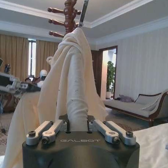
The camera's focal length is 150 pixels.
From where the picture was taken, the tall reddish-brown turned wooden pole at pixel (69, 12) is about 1.05 meters away.
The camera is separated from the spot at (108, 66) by 5.79 meters.
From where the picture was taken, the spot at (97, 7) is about 3.33 meters away.
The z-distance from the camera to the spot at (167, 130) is 1.32 meters.
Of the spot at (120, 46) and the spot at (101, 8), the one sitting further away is the spot at (120, 46).
